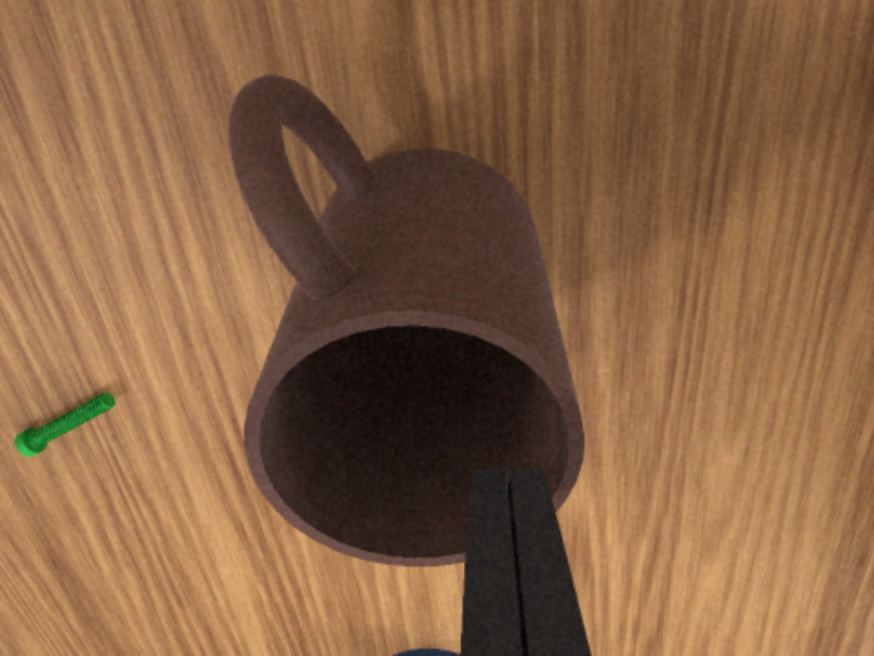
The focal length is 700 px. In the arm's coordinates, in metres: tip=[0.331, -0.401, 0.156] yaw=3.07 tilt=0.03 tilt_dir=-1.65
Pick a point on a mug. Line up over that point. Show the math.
Mug: at (397, 394)
Spot straight below the gripper: (486, 278)
Offset right in the image ≈ -0.026 m
Offset up in the image ≈ -0.024 m
Image right, in the arm's axes = (cos(yaw), sin(yaw)) = (cos(3.07), sin(3.07)) = (-0.997, 0.072)
Image up, in the arm's axes = (-sin(yaw), cos(yaw)) = (-0.072, -0.997)
Move = offset right * image right + offset up * image up = -0.026 * (-0.997, 0.072) + (-0.024) * (-0.072, -0.997) = (0.028, 0.022) m
Target = tip + move = (0.331, -0.401) + (0.028, 0.022) = (0.359, -0.379) m
Length of the move = sqrt(0.028^2 + 0.022^2) = 0.036 m
Lined up to begin with (within 0.02 m)? 0.036 >= 0.02, so no
